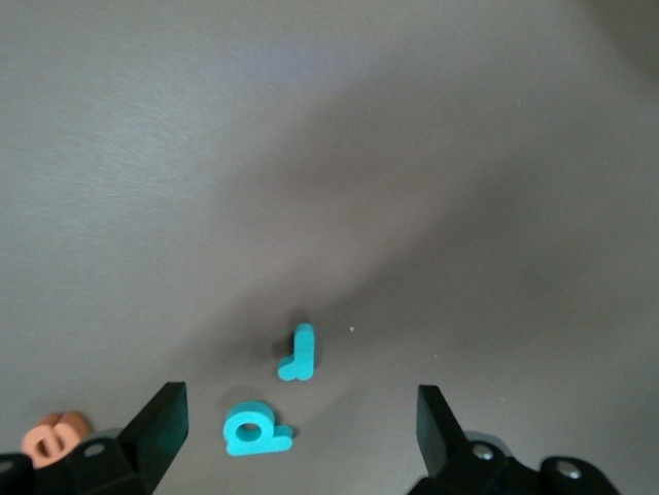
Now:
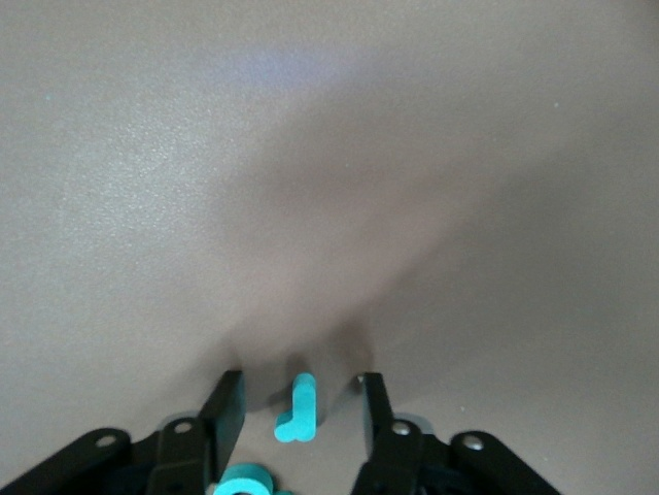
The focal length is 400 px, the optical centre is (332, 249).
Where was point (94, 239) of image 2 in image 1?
[126, 204]
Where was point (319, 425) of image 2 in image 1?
[316, 367]
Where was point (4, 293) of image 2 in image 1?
[46, 250]
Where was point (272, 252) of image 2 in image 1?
[280, 219]
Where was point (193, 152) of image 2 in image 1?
[215, 131]
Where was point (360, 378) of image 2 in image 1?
[351, 328]
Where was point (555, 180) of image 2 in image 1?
[517, 165]
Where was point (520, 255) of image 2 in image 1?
[486, 226]
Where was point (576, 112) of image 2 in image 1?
[535, 109]
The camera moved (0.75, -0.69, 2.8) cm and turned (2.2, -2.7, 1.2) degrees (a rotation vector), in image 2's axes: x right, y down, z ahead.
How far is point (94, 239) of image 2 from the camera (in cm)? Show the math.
Same point in image 1: (126, 204)
Lens distortion: small
Corrected for the turn = (126, 204) rotated by (-2.2, 2.7, -1.2) degrees = (149, 224)
Disparity in x = 149 − 94 = 55 px
Pixels from centre = 149 − 332 = -183 px
Depth = (focal length × move right − pixels from centre × move ahead) / disparity = (400 × 0.75 − (-183) × 2.8) / 55 = (300 − (-512.4)) / 55 = 812.4 / 55 = 14.8 cm
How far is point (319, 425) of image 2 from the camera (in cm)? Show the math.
Same point in image 1: (316, 367)
Lens distortion: small
Corrected for the turn = (316, 367) rotated by (-2.2, 2.7, -1.2) degrees = (337, 384)
Disparity in y = 384 − 425 = -41 px
Pixels from centre = 384 − 249 = 135 px
Depth = (focal length × move down − pixels from centre × move ahead) / disparity = (400 × (-0.69) − 135 × 2.8) / (-41) = (-276 − 378) / (-41) = -654 / (-41) = 16.0 cm
